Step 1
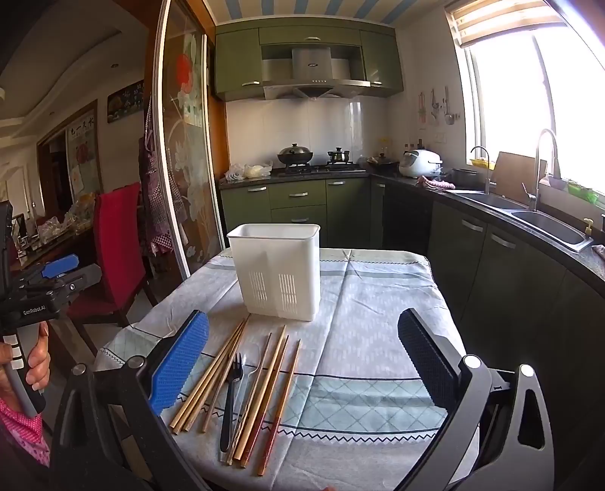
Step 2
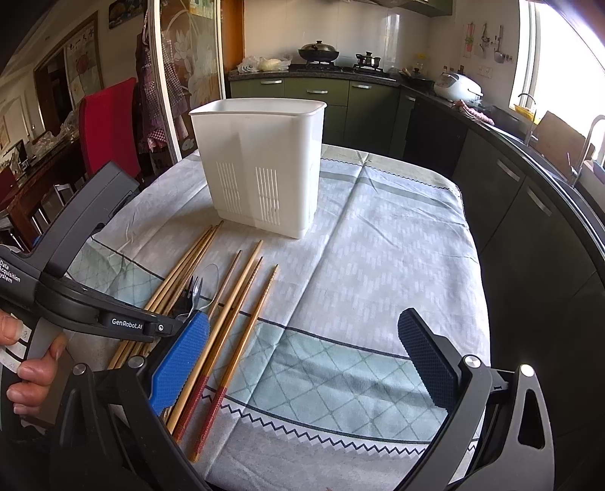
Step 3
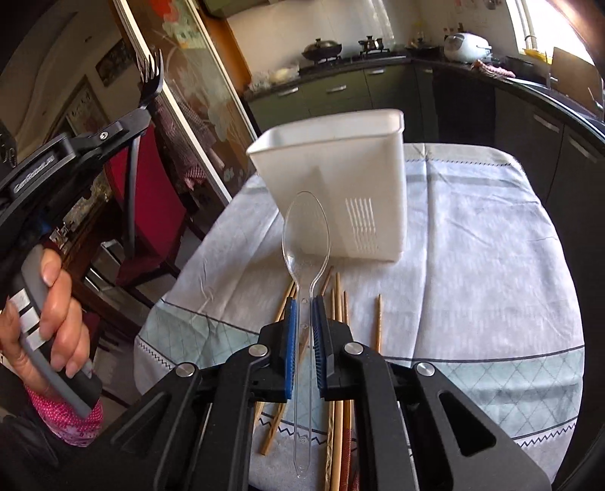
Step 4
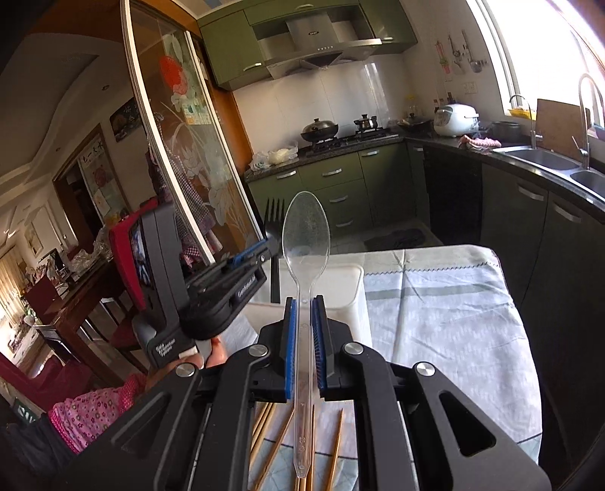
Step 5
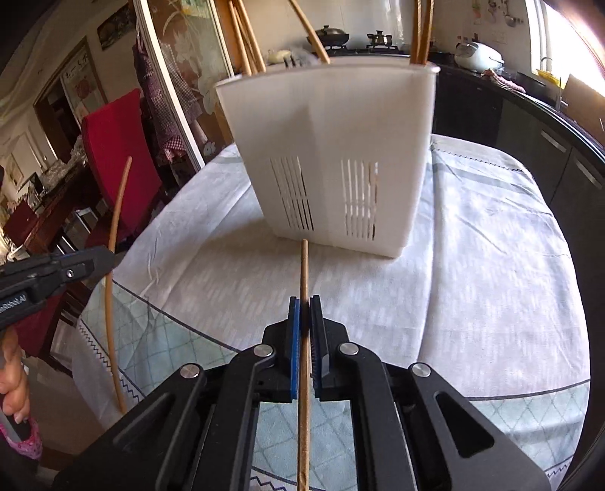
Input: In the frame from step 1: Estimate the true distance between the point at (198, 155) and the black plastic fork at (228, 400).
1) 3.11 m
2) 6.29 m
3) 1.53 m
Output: 3) 1.53 m
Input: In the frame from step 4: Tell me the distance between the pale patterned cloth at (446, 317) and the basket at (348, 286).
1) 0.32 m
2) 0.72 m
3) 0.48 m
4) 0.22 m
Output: 4) 0.22 m
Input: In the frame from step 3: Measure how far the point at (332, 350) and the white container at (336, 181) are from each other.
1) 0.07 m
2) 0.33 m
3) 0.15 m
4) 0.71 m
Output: 3) 0.15 m
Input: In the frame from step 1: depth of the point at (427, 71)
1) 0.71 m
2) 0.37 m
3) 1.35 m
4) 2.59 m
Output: 3) 1.35 m
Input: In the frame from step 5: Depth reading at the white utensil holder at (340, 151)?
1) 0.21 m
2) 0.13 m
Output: 2) 0.13 m
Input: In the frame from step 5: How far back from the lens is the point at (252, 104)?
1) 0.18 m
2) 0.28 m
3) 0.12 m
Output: 3) 0.12 m
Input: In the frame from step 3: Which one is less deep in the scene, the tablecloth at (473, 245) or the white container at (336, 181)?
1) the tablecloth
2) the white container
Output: 2) the white container
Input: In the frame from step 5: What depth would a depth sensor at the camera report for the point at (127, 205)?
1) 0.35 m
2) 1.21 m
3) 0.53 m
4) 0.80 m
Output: 4) 0.80 m
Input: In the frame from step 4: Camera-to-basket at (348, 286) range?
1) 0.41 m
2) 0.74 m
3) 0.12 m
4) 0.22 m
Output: 4) 0.22 m
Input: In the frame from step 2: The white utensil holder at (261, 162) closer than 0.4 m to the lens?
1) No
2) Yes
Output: 2) Yes
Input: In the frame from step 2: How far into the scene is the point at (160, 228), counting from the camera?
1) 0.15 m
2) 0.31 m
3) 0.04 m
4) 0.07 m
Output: 2) 0.31 m
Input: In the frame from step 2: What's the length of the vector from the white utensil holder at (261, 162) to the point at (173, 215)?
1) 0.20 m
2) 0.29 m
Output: 1) 0.20 m
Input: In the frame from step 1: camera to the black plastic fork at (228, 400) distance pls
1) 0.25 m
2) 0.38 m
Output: 1) 0.25 m
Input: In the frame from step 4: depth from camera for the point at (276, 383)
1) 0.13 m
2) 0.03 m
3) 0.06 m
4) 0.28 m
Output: 3) 0.06 m
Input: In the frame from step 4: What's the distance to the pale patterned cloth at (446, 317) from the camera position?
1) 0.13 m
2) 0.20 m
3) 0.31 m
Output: 3) 0.31 m
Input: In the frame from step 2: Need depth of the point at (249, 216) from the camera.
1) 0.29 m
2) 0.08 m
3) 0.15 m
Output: 1) 0.29 m
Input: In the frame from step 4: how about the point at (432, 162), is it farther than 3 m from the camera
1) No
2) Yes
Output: 1) No
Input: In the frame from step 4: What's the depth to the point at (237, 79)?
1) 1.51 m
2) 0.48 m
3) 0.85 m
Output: 1) 1.51 m
